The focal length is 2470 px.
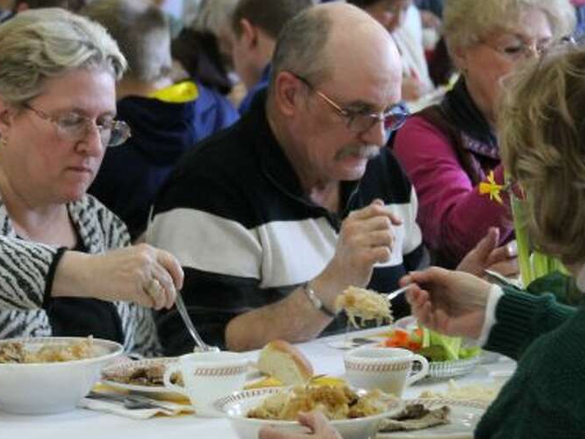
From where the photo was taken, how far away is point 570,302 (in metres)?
4.37

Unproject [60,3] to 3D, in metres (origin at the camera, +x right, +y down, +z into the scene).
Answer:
(-0.91, -0.85, 9.73)

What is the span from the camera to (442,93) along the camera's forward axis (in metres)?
8.92

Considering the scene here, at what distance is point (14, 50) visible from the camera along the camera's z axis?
15.1 ft

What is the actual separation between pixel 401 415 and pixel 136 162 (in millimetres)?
3184

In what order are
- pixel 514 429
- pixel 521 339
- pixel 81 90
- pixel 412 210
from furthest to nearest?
pixel 412 210 > pixel 81 90 > pixel 521 339 > pixel 514 429

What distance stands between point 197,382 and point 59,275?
377 millimetres

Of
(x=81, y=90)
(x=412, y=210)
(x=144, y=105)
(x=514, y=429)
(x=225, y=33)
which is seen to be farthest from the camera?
(x=225, y=33)

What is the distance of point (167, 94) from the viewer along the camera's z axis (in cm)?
723

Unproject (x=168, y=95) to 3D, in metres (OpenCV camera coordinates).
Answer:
(-0.36, -0.36, 7.22)

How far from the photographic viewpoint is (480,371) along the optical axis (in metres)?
4.39

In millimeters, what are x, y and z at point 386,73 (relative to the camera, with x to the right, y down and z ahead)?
(201, -313, 5314)

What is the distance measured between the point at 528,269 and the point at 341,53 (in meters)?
0.85

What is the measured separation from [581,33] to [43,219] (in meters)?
1.97

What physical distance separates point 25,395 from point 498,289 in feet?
2.46

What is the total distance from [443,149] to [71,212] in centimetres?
169

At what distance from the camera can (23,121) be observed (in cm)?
462

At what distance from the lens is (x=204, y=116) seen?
7578 mm

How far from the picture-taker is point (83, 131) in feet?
15.2

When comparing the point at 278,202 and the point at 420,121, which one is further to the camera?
the point at 420,121

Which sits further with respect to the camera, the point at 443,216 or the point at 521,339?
the point at 443,216

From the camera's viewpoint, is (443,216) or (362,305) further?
(443,216)

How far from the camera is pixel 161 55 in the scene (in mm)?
7392
